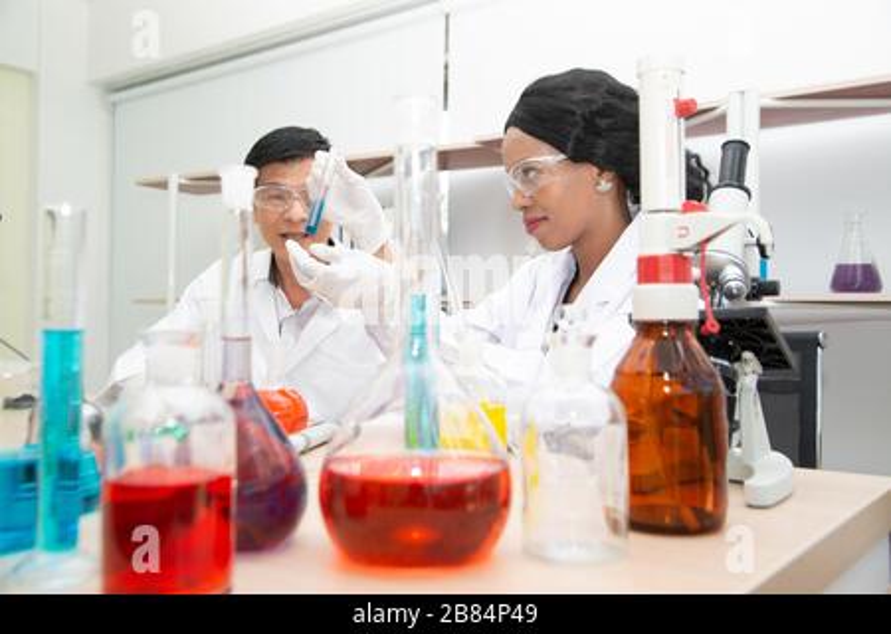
I need the actual distance from the woman in lab coat at (563, 220) to the brown glass bottle at (674, 430), not the on-screen one. Report lengths in meters. Just the number. 0.90
In actual size, not how it looks in the picture, is the blue test tube or the black hair cap at (593, 125) bigger? black hair cap
Estimate the physical length of the brown glass bottle at (674, 430) from the picture. Report lengths in meters. Just the number. 0.16
how long is the purple liquid flask at (252, 422)
Report lengths in meters. Just the number. 0.27
Which one is closer to the lens, the purple liquid flask at (252, 422) or the black hair cap at (593, 125), in this image? purple liquid flask
How far off is the blue test tube from whoever took this picture (meters)? Just the number. 1.41
